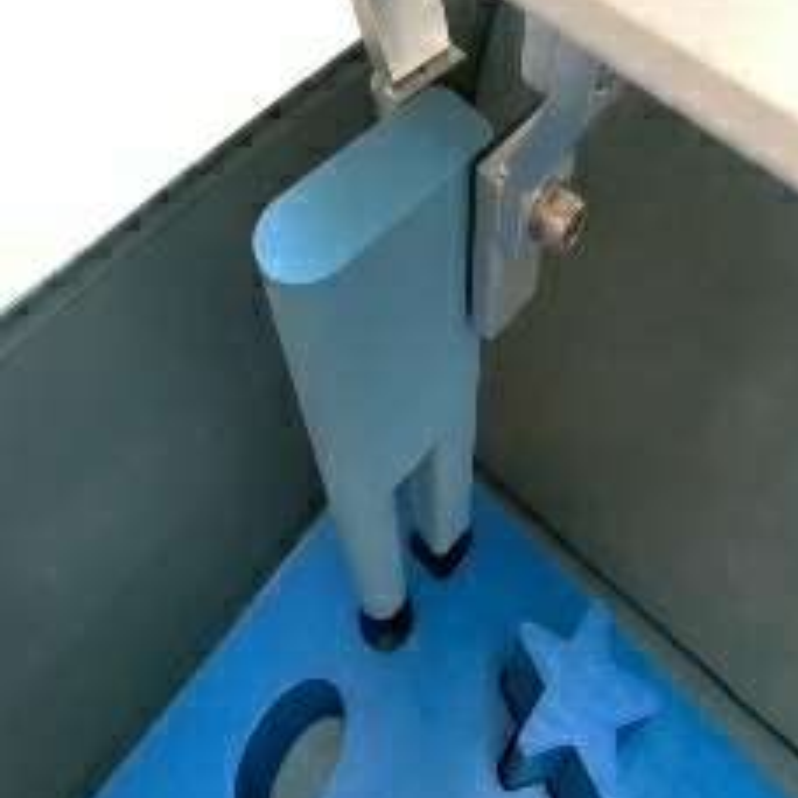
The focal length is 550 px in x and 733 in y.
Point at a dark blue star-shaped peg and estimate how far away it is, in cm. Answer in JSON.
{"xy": [575, 705], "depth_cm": 15.9}
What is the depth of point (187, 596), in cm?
24.6
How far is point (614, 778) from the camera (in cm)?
15.1
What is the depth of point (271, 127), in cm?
21.9
